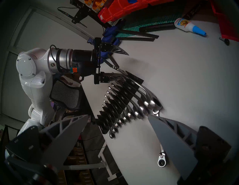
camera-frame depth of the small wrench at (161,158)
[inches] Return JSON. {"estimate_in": 6.2}
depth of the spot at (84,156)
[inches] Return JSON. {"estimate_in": 70.8}
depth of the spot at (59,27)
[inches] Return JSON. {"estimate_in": 66.4}
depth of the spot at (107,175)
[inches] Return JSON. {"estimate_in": 49.3}
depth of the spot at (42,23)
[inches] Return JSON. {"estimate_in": 57.9}
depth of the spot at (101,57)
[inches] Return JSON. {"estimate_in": 21.2}
